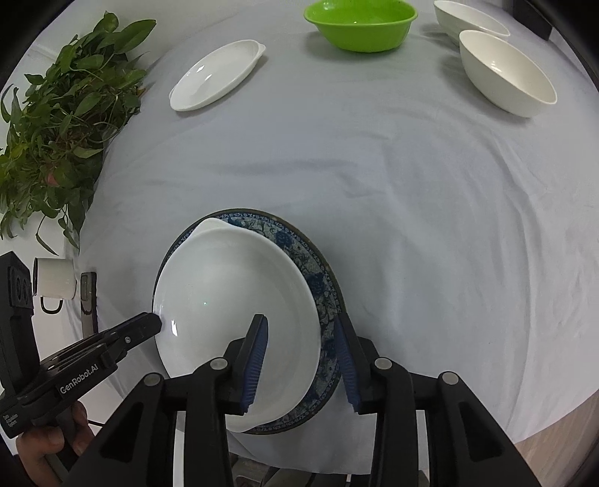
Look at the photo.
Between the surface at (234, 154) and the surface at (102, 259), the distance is 285 millimetres.
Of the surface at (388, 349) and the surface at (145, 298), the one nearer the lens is the surface at (388, 349).
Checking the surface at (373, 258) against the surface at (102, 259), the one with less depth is the surface at (373, 258).
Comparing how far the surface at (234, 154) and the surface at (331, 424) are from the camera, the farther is the surface at (234, 154).
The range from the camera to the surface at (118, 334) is 114 millimetres.
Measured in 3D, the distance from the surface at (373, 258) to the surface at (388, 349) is 66 millimetres.
